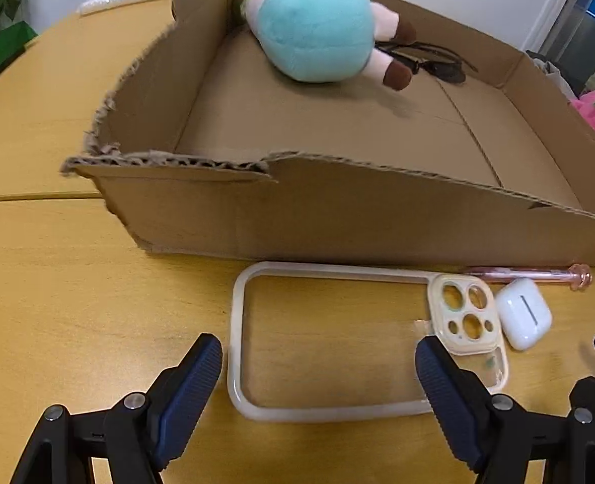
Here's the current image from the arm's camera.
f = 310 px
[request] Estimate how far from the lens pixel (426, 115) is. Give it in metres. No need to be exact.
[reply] 0.27 m
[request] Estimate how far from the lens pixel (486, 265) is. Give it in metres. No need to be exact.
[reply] 0.18 m
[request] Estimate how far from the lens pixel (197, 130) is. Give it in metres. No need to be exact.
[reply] 0.20 m
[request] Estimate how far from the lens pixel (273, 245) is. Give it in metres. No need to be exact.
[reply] 0.14 m
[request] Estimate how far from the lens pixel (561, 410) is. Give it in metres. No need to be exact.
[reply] 0.13 m
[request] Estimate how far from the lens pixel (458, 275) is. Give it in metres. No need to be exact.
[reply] 0.17 m
